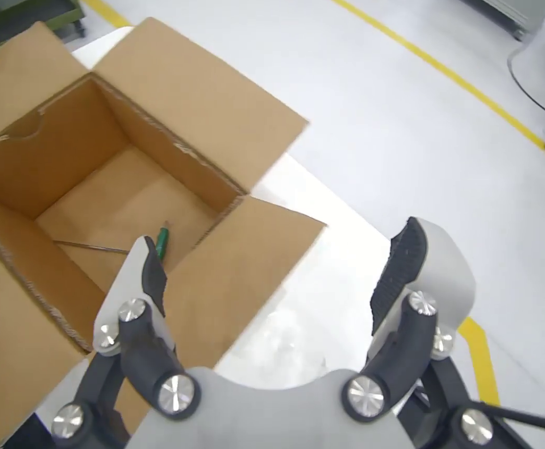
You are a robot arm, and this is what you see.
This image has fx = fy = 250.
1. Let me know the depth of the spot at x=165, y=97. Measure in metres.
0.328 m
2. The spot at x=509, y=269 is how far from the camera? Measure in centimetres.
113.7 cm
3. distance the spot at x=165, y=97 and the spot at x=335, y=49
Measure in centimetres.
181.0 cm
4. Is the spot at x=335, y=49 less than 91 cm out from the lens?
No
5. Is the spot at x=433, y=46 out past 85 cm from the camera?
Yes
